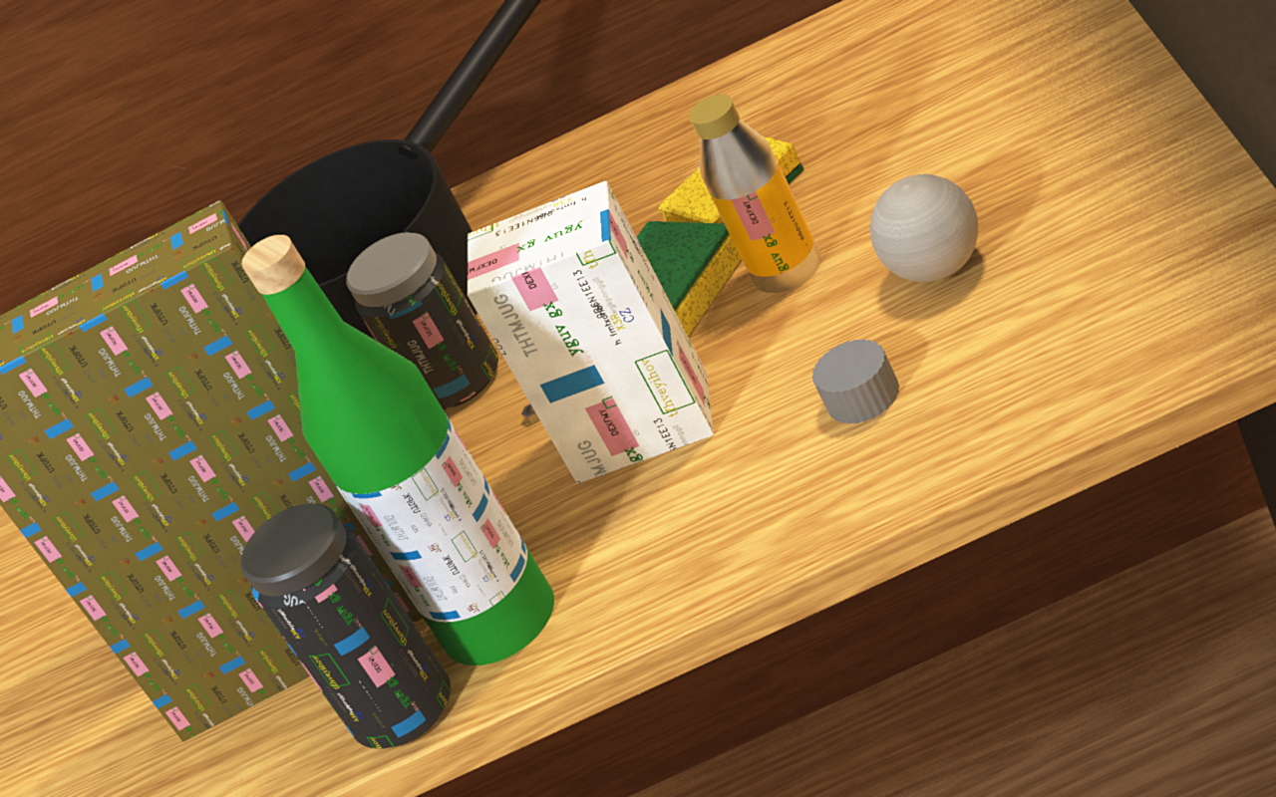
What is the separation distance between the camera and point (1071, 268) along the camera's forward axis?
1628mm

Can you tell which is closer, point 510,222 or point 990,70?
point 510,222

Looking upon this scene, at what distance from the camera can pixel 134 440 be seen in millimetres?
1509

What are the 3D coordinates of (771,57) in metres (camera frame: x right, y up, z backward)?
(0.100, 0.257, -1.958)

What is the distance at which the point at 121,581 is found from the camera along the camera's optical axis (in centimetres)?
155.9

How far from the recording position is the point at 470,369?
176.9cm

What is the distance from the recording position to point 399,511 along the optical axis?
4.904 ft

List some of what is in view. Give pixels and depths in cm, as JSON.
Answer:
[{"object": "ball", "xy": [923, 228], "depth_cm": 162.7}, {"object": "box", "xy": [589, 333], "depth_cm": 159.4}]

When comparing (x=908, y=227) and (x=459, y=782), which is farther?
(x=459, y=782)

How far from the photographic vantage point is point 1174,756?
2.31 metres

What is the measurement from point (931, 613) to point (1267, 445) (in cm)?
42.9

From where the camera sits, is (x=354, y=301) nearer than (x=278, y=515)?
No

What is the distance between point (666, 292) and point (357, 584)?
35.4cm

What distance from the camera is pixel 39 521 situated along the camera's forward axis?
1.52m

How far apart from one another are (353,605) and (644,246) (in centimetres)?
40.9

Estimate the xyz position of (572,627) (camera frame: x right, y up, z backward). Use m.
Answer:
(-0.039, -0.138, -1.567)

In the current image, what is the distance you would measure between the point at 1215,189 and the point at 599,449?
16.49 inches

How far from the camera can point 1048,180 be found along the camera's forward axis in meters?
1.71
